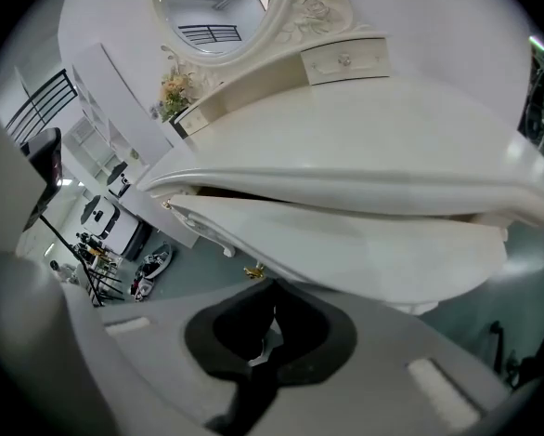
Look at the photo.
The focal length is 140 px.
distant one of the spot at pixel (238, 185), the spot at pixel (332, 190) ... The spot at pixel (238, 185).
the spot at pixel (156, 297) camera distance ... 112.5 centimeters.
depth at the spot at pixel (239, 256) ... 102.4 centimeters.
depth to the spot at pixel (365, 207) ... 6.8 centimeters.
depth reading for the spot at pixel (351, 138) ... 7.6 centimeters.
line length the spot at pixel (365, 207) to the spot at pixel (337, 197) ... 1.7 centimeters.
the spot at pixel (332, 190) ↔ the spot at pixel (239, 256) distance ... 103.9 centimeters.
